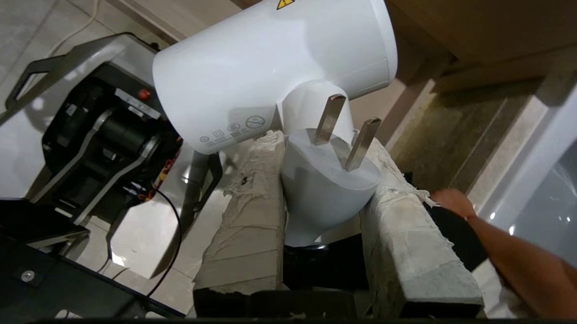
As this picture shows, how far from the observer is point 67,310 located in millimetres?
372

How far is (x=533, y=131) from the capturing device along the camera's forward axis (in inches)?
24.46

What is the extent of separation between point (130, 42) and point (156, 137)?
252 millimetres

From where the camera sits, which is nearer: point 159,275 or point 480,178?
point 480,178

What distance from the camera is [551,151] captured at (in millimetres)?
620

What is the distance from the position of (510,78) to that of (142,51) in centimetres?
89.4

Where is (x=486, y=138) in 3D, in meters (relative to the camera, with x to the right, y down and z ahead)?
(0.430, -0.051, 0.674)

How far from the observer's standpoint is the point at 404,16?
2.402 ft

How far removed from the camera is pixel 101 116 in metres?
0.847

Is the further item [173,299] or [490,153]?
[173,299]

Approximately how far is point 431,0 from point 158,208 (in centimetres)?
81.4

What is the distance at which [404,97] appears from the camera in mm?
919

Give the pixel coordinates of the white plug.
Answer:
[320, 188]

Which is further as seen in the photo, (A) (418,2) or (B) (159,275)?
(B) (159,275)

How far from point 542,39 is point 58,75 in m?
1.047

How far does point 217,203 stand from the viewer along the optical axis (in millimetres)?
1106

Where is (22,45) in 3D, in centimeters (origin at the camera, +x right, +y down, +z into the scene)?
(-76.0, -33.4, 89.7)

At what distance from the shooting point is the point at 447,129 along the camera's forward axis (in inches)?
32.67
